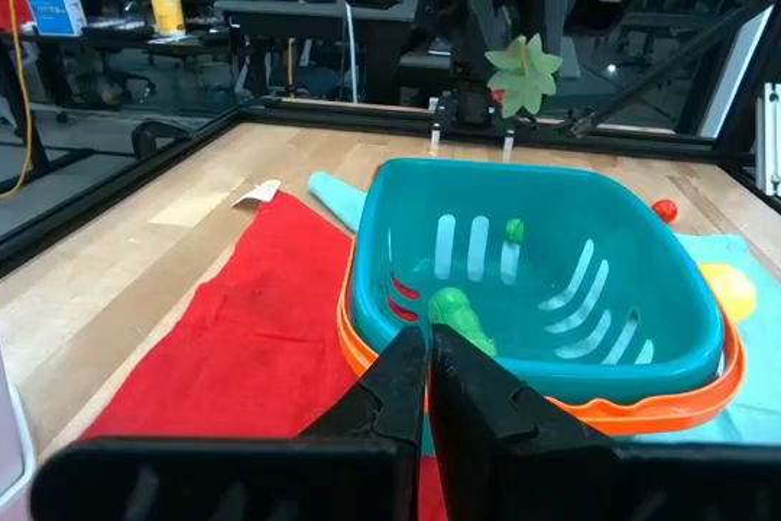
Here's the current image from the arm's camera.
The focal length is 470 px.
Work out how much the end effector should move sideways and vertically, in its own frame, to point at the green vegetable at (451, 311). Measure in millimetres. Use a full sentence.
In gripper coordinates, pointing the fingers straight at the green vegetable at (451, 311) calls for a shift of 32 mm to the right and 70 mm down.
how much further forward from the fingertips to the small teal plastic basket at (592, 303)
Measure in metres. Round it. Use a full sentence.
Only counting the approach direction, the small teal plastic basket at (592, 303) is forward of the fingertip plane by 0.19 m.
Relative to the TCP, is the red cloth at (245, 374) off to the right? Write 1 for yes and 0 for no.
0
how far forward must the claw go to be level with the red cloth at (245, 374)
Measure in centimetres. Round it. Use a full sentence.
Only counting the approach direction, the red cloth at (245, 374) is forward of the fingertip plane by 14 cm.
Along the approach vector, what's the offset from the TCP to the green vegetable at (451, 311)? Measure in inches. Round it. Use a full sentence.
In the gripper's forward direction, the gap from the tips to the green vegetable at (451, 311) measures 7 in.
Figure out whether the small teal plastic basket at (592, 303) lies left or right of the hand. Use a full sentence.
In this image, the small teal plastic basket at (592, 303) sits on the gripper's right.
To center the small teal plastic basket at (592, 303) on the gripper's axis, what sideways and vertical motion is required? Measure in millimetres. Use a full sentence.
The alignment correction needed for the small teal plastic basket at (592, 303) in the gripper's own frame is 129 mm to the right and 75 mm down.
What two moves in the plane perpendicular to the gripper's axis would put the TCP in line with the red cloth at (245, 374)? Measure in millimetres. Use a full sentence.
The alignment correction needed for the red cloth at (245, 374) in the end effector's frame is 92 mm to the left and 99 mm down.
